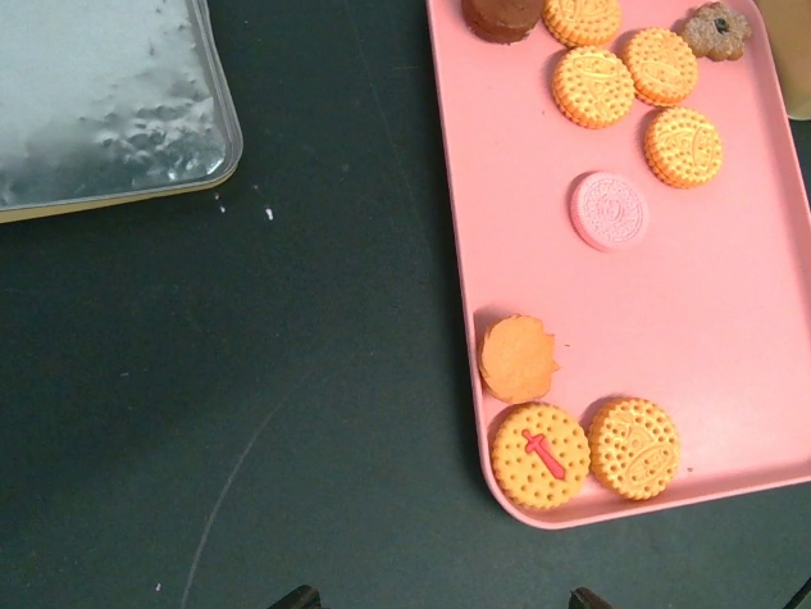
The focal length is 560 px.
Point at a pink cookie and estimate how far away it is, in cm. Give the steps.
Location: (609, 208)
Edge pixels: (579, 184), (635, 240)
Size in the image = √((635 − 579)² + (240 − 184)²) = 79 px
Physical size ≈ 4.3 cm
Depth = focal length × physical size ÷ size in the image = 560 × 4.3 ÷ 79 = 30.5 cm
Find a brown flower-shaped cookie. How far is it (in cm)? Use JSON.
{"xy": [714, 32], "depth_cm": 33.5}
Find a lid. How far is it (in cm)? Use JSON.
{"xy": [65, 105], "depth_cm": 23.9}
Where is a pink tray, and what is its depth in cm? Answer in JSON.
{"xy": [687, 317], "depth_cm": 30.3}
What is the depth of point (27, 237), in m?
0.230
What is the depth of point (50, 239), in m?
0.232
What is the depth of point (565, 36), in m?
0.309
